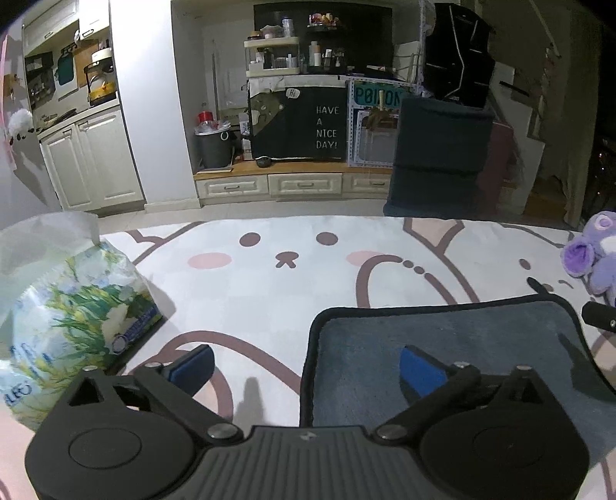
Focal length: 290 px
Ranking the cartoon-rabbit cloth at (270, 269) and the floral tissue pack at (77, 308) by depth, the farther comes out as the cartoon-rabbit cloth.
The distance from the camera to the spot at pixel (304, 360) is 8 inches.
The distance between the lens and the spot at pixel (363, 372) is 8 inches.
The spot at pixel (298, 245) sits 13 inches from the camera.
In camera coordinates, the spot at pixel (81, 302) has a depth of 7 inches.
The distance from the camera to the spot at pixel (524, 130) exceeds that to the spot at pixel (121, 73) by 10 inches.
